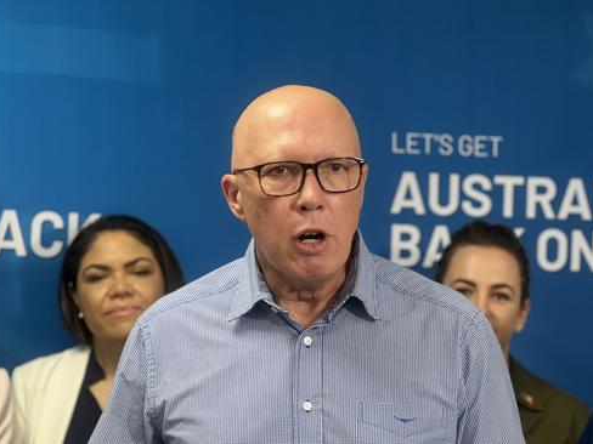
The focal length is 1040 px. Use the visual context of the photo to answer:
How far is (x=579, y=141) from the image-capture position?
3776mm

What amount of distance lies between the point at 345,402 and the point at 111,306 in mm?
1518

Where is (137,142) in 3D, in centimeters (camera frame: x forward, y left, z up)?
(359, 55, 27)

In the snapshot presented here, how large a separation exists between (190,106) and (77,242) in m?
0.61

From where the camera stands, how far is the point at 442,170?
373 centimetres

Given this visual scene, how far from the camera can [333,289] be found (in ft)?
7.14

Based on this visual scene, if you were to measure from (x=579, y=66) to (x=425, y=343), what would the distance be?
78.7 inches

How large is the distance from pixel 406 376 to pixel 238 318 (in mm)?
365

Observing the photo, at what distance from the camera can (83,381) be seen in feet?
11.5

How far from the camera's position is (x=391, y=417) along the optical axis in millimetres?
2053

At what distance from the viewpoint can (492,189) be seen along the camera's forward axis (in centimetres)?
375

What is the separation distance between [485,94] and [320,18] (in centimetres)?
66

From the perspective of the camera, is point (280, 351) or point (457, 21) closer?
point (280, 351)

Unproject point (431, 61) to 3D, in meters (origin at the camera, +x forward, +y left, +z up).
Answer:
(3.73, -0.49, 0.58)

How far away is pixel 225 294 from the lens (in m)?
2.23

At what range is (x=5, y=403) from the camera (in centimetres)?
334

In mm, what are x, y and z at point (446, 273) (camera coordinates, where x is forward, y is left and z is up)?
(3586, -521, -179)

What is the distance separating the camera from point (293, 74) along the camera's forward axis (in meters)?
3.68

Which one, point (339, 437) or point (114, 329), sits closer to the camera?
point (339, 437)

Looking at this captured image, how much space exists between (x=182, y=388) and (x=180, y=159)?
1.62m

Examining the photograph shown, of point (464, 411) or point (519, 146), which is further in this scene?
point (519, 146)
